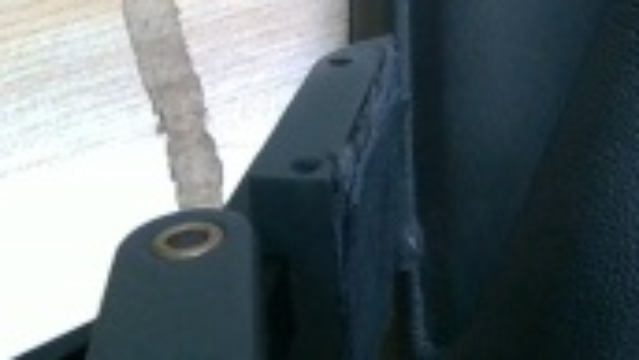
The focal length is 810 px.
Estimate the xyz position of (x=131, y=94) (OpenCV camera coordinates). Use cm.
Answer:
(-3.2, -1.5, 15.0)

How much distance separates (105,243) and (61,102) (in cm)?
2.6

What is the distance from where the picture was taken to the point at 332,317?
0.263ft

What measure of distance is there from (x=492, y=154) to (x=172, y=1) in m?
0.07

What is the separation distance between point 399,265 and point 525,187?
0.092ft

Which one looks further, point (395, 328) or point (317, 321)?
point (395, 328)

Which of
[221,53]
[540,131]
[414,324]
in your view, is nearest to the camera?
[414,324]

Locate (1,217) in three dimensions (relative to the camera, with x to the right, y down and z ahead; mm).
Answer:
(-50, 5, 145)

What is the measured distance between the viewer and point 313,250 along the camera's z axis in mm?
78

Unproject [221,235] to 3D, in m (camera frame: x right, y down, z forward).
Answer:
(-0.008, 0.005, 0.075)

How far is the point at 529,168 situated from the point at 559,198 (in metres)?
0.04

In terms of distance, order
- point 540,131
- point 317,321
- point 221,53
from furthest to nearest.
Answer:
point 221,53
point 540,131
point 317,321

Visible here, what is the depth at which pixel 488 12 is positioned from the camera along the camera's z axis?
13.7 centimetres

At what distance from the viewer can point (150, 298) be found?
68 mm

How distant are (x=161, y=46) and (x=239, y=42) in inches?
0.53

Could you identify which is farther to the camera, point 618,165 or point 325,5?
point 325,5

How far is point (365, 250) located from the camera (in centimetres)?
8.7

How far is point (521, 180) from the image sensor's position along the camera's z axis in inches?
4.93

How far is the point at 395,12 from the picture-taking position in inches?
5.24

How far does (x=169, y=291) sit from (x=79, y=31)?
96 mm

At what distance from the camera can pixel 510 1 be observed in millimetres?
139

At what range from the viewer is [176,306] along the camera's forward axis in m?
0.07

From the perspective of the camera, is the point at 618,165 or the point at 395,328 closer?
the point at 618,165
